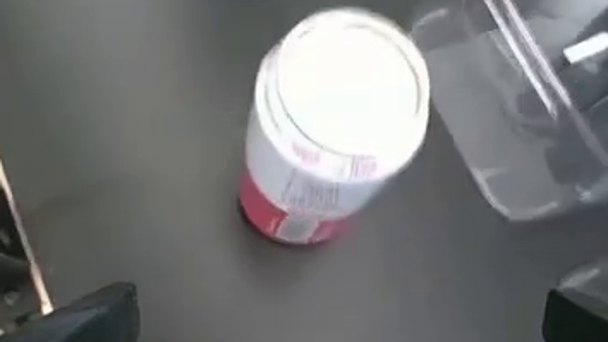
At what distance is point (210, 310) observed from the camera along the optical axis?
0.285 metres

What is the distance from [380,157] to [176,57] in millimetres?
175

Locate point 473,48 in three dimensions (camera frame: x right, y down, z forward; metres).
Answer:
(0.109, -0.078, 0.367)

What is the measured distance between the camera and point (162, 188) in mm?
302

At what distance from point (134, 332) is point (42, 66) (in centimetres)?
25.7

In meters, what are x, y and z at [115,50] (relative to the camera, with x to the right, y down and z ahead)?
(-0.110, -0.070, 0.325)

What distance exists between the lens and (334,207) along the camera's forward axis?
228 mm

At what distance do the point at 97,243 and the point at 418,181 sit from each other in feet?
0.602

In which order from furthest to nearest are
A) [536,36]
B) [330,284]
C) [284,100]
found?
[536,36], [330,284], [284,100]

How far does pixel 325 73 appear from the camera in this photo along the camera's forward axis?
0.210m

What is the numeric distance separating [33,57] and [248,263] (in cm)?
16.9

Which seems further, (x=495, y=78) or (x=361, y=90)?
(x=495, y=78)

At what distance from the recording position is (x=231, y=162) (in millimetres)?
314

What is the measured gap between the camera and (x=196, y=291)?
28.7 cm

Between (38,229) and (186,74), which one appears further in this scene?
(186,74)

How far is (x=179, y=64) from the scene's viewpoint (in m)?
0.329

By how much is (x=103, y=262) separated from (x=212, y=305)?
61 millimetres

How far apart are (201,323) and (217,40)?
0.167 m

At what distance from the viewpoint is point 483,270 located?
0.317 meters

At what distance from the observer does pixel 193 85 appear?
32.6 cm

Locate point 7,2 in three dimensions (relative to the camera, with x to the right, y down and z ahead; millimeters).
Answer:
(-172, -98, 323)

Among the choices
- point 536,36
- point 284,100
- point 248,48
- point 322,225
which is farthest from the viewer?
point 536,36
